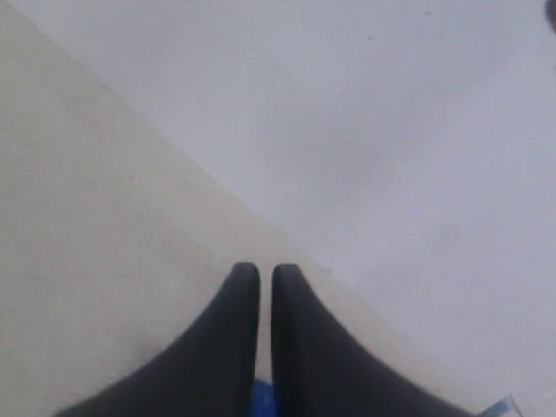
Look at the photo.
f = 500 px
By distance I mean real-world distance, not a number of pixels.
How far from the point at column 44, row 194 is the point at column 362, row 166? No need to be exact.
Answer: 410 millimetres
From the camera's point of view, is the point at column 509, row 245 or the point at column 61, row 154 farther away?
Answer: the point at column 509, row 245
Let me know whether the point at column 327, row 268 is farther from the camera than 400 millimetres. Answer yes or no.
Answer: yes
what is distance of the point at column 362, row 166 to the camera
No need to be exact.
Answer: 689 millimetres
